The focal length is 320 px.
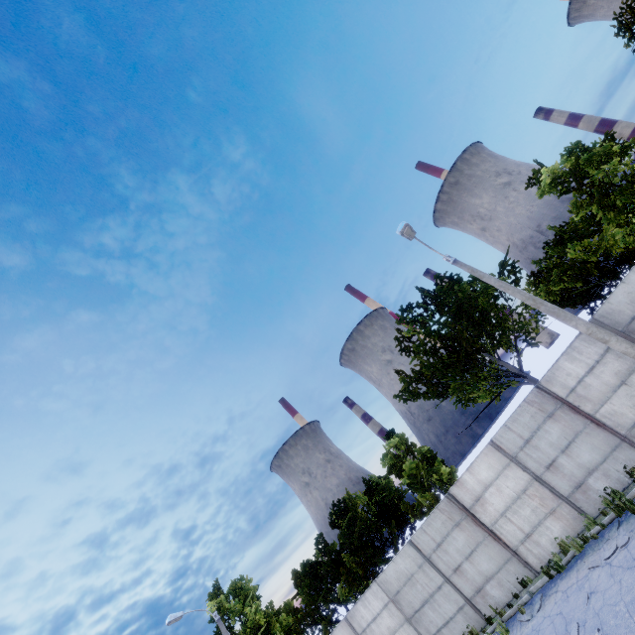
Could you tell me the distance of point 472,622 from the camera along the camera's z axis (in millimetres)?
12617

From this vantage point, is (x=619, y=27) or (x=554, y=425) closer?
(x=554, y=425)

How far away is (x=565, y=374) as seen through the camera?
11.5 m

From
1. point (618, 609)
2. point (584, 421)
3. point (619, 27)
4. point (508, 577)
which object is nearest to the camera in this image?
point (618, 609)

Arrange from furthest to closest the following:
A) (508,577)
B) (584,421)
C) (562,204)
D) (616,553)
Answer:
(562,204) → (508,577) → (584,421) → (616,553)

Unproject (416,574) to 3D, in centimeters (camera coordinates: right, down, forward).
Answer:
(429, 1119, 1380)

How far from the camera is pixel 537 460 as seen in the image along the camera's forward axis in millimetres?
11820

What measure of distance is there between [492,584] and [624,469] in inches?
258

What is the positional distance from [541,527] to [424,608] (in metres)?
6.31

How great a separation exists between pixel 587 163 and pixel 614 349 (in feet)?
26.0

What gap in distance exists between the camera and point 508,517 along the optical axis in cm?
1220

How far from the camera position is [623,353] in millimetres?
9750

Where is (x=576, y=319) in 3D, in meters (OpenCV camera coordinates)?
(8.43, 0.08, 10.32)

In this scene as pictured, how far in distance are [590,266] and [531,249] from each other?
75387 millimetres

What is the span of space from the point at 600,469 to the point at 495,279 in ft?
24.1

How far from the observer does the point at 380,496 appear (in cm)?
2052

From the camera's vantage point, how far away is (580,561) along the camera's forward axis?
32.7ft

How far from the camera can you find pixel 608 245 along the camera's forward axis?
14.1 m

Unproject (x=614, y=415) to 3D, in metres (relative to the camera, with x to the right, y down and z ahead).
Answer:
(10.05, 3.30, 10.73)

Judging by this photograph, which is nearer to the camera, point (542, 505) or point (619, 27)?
point (542, 505)

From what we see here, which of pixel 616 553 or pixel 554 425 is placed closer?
pixel 616 553

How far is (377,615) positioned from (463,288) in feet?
54.7

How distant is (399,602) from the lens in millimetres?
14133
